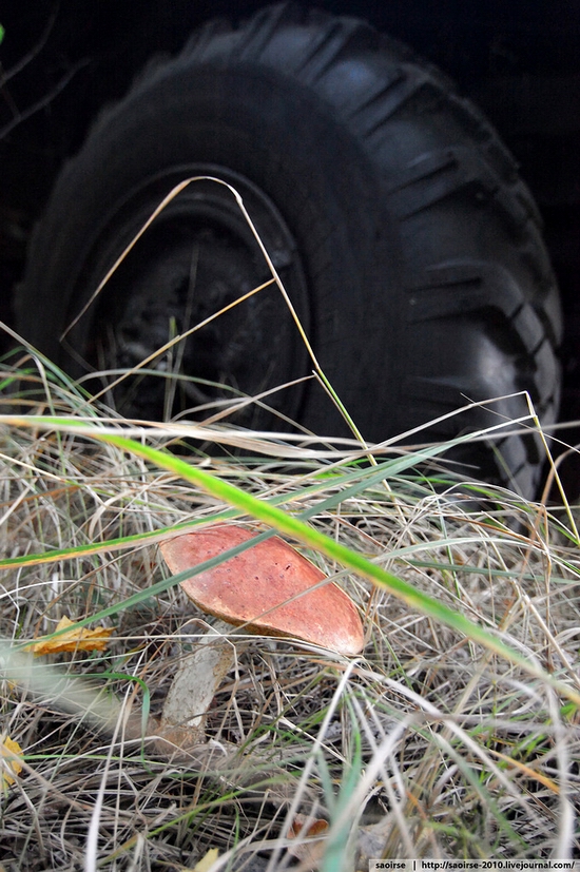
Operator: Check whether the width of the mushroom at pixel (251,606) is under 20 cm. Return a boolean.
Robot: true
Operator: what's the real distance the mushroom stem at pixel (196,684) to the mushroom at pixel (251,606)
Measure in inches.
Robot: 3.4 in
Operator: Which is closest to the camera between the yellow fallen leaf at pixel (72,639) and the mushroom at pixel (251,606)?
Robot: the mushroom
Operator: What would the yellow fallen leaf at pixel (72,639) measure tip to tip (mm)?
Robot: 51 mm
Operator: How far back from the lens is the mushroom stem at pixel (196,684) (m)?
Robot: 0.409 m
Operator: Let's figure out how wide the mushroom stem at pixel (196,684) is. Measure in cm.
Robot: 2.5 cm
